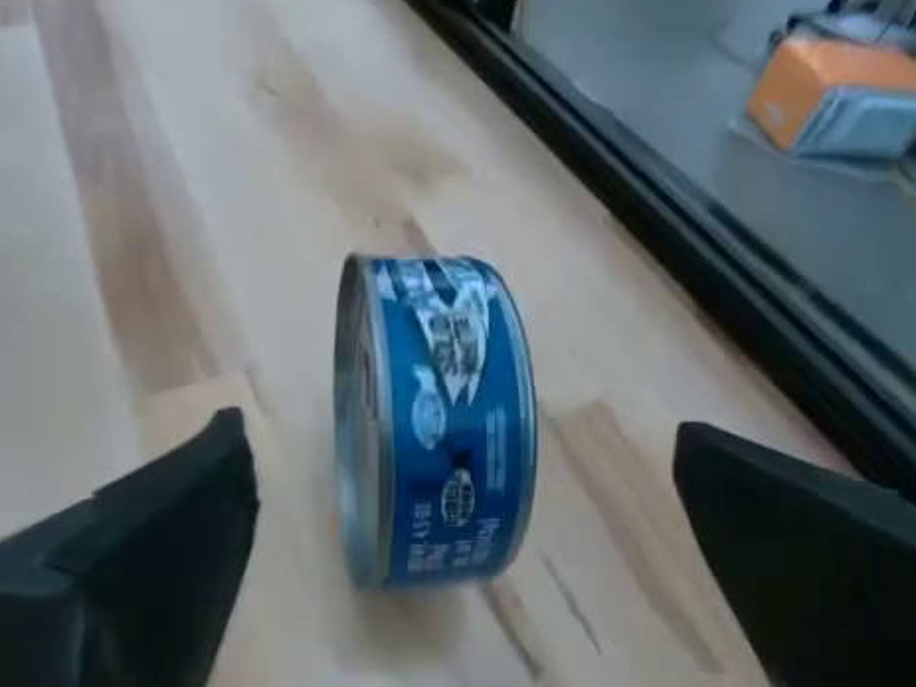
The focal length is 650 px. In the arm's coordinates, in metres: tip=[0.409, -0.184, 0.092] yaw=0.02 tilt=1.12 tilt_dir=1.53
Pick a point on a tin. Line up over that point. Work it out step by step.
Tin: at (438, 420)
Spot straight below the gripper: (447, 533)
Gap right in the picture ≈ -0.005 m
Gap up in the picture ≈ 0.015 m
Picture right, in the arm's axes = (cos(yaw), sin(yaw)) = (cos(0.02), sin(0.02)) = (1.000, 0.020)
Picture up, in the arm's axes = (-sin(yaw), cos(yaw)) = (-0.020, 1.000)
Move = gap right × picture right + gap up × picture up = -0.005 × (1.000, 0.020) + 0.015 × (-0.020, 1.000) = (-0.005, 0.015) m
Target = tip + move = (0.409, -0.184) + (-0.005, 0.015) = (0.404, -0.169) m
Length of the move = √((-0.005)² + 0.015²) = 0.016 m
Lined up before the move (within 0.02 m)? 0.016 < 0.02, so yes
